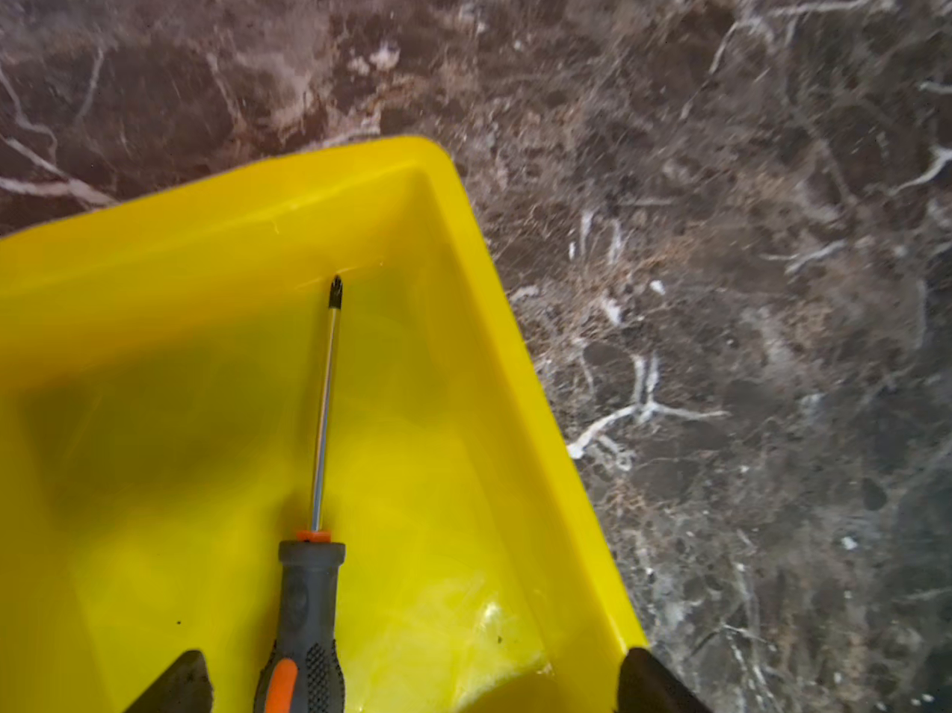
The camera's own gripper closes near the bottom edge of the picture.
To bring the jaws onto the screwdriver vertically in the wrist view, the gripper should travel 6.3 cm down.
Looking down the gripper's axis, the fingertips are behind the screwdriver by 3.8 cm.
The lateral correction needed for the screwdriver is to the left.
